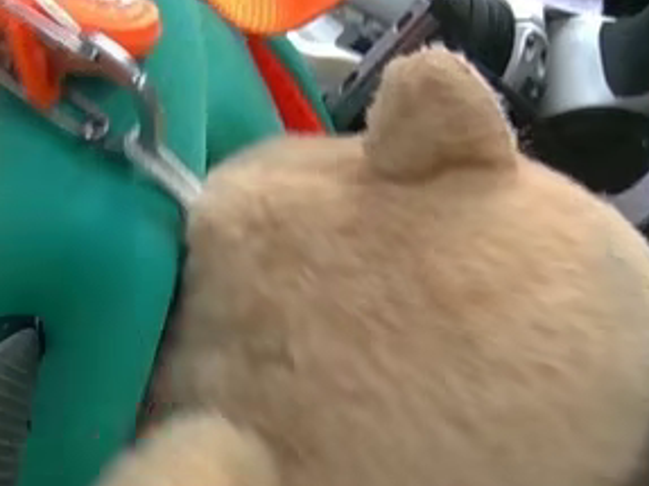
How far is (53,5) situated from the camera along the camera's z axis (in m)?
0.099

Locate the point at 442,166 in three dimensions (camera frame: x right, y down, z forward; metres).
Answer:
(0.013, -0.008, 0.099)

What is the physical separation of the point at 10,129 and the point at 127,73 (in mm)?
15

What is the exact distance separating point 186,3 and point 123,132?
0.022m

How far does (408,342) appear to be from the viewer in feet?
0.302

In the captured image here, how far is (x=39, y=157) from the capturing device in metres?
0.099

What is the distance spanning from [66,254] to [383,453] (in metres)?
0.040

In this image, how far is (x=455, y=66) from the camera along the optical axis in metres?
0.096

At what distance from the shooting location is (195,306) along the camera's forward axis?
102 millimetres

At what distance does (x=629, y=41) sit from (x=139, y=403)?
1.056 ft

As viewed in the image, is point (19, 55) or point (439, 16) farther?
point (439, 16)

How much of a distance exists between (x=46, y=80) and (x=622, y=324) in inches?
2.68

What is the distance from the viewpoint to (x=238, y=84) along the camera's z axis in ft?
0.452

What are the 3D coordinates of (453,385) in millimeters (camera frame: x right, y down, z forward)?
(13, 14, 90)

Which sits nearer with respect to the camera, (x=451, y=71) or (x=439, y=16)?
(x=451, y=71)

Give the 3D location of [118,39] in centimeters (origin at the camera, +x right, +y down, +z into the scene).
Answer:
(-2.4, -2.3, 10.2)

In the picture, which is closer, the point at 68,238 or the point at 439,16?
the point at 68,238

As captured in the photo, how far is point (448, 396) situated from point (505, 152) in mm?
29

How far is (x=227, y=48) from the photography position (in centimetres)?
13.9

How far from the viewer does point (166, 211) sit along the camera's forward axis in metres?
0.104

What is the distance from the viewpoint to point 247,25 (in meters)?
0.143
